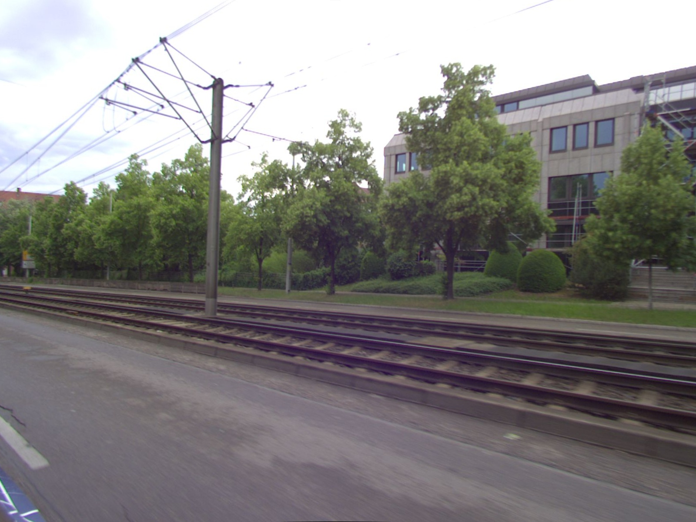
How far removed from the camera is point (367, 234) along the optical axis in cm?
2873

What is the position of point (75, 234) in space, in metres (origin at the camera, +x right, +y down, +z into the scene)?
(-31.59, -3.01, 49.54)

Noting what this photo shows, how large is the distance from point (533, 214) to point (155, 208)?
113 feet

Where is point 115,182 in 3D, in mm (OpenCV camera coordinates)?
(-22975, -7522, 42393)

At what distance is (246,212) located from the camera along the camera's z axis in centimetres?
3093

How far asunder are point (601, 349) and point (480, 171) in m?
11.1

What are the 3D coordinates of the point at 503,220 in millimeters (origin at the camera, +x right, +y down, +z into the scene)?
(7290, -1839, 20485)

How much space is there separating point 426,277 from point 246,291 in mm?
15636

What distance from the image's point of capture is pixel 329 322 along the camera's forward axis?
529 inches

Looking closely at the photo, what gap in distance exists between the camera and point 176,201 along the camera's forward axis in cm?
3523

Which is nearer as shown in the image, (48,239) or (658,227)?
(658,227)

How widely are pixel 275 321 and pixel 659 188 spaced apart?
14185 mm

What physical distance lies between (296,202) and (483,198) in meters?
10.6

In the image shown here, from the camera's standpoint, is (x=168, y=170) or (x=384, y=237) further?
(x=168, y=170)

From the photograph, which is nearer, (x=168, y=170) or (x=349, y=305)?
(x=349, y=305)

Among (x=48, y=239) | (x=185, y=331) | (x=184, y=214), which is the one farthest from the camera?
(x=48, y=239)

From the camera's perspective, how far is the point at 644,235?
16447 millimetres

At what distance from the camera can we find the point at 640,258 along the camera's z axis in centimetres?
1623

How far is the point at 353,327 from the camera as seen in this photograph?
11.1 m

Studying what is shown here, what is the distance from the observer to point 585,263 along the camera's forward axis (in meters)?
23.2

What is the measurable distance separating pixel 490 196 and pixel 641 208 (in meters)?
5.29

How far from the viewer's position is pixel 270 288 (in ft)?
119

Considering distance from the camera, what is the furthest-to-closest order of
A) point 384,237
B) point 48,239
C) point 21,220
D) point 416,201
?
point 21,220 > point 48,239 > point 384,237 > point 416,201
